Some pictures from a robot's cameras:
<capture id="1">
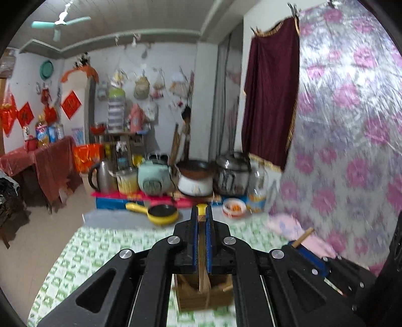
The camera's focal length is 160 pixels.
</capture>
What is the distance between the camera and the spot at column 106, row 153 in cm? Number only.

182.3

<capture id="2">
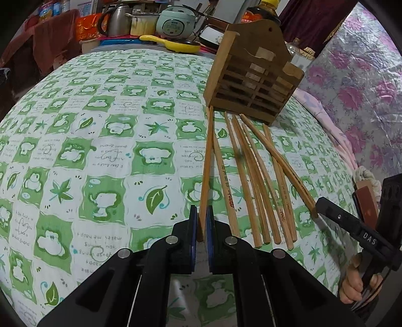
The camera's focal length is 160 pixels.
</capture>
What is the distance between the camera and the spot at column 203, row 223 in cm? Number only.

12.7

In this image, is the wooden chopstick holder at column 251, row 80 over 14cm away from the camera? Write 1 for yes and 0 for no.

1

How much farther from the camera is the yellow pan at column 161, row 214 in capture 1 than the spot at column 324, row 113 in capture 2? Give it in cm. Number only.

24.4

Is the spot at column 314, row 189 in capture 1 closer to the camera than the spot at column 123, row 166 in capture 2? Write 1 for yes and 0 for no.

0

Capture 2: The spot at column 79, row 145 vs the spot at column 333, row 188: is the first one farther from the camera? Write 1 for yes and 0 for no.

0

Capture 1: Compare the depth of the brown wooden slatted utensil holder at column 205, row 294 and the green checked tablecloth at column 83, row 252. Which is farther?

green checked tablecloth

